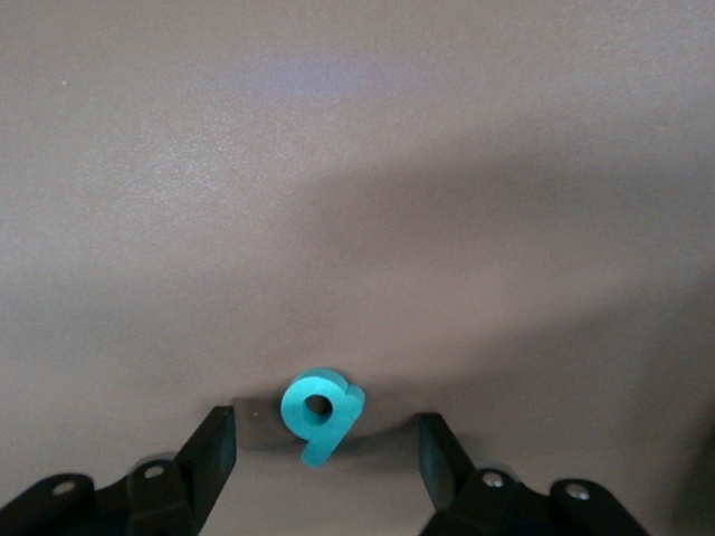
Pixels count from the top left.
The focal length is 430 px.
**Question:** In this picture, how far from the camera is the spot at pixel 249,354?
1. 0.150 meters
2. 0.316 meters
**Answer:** 1

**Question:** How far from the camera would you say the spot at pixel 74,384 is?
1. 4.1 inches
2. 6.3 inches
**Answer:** 2

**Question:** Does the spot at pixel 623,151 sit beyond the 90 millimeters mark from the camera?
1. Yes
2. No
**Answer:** 1

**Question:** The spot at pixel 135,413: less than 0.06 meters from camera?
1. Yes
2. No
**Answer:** 2

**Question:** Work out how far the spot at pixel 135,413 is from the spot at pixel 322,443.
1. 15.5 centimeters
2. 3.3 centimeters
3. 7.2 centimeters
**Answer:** 3

